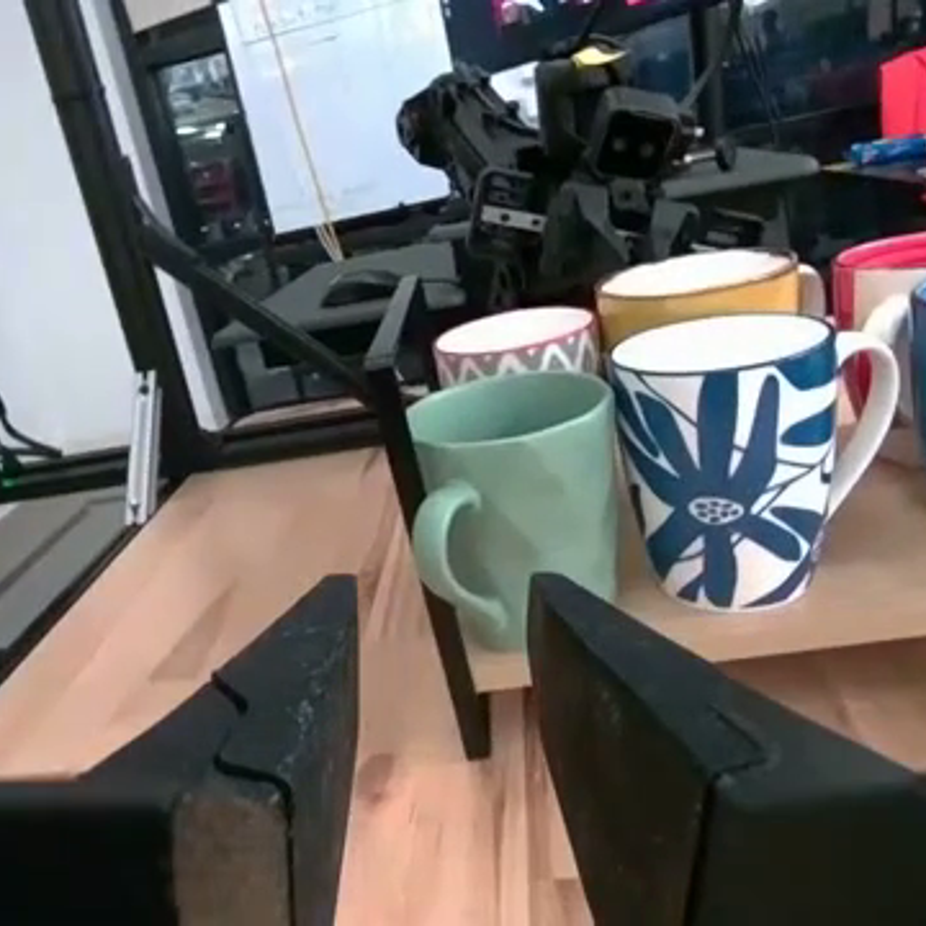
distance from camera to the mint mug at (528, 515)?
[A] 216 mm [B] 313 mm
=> [B]
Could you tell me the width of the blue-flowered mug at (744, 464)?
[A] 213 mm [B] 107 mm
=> [B]
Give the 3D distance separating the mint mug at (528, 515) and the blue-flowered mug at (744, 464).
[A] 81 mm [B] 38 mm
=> [A]
